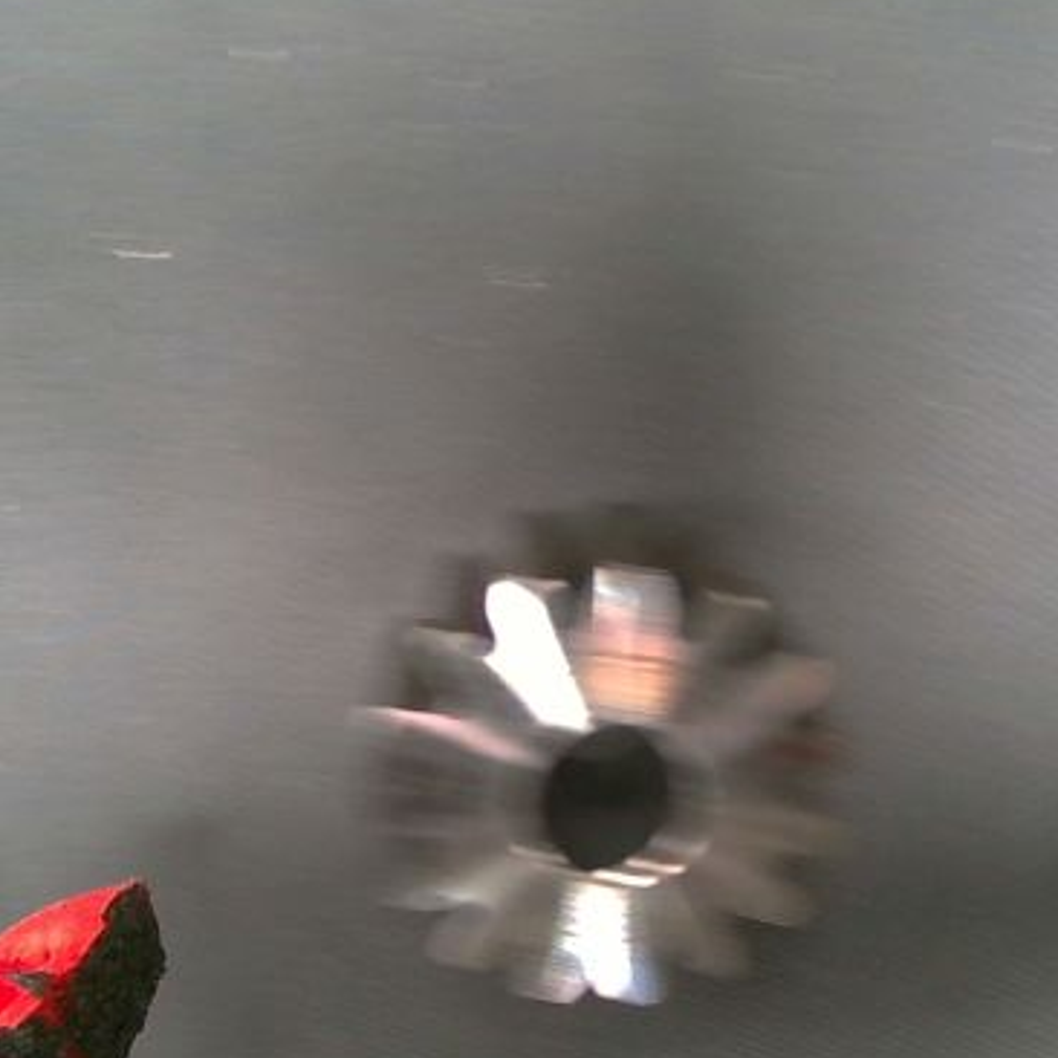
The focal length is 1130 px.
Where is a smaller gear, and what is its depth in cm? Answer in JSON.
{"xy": [602, 706], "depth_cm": 9.7}
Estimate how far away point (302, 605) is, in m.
0.117
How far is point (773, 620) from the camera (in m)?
0.123
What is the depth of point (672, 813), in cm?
10.2
